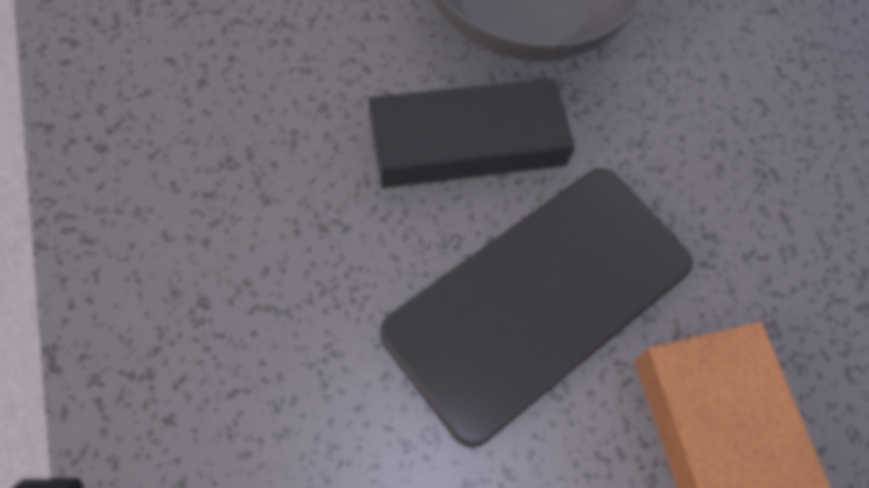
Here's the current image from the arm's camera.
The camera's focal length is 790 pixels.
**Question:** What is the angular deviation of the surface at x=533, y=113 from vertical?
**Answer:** 90 degrees.

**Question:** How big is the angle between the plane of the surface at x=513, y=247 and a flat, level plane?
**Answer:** 1 degree.

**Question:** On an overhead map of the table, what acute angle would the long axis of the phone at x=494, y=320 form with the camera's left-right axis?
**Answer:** 38 degrees.

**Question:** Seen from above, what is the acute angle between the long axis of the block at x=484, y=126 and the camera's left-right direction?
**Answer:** 10 degrees.

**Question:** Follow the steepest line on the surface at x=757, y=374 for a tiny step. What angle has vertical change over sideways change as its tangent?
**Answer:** 0 degrees.

